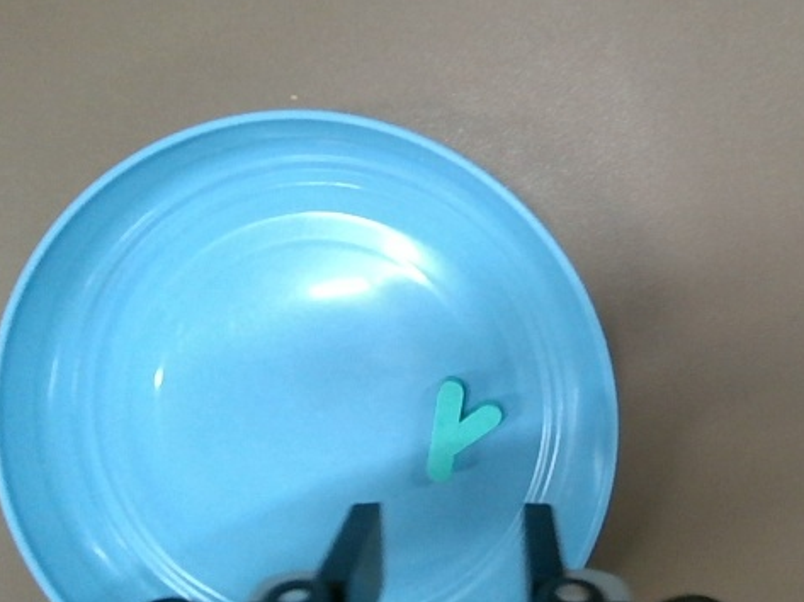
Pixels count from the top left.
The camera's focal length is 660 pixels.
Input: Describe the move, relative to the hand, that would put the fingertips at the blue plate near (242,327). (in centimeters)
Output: left by 7.4, up by 4.5, forward by 6.2
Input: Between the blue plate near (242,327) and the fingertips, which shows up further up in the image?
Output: the blue plate near (242,327)
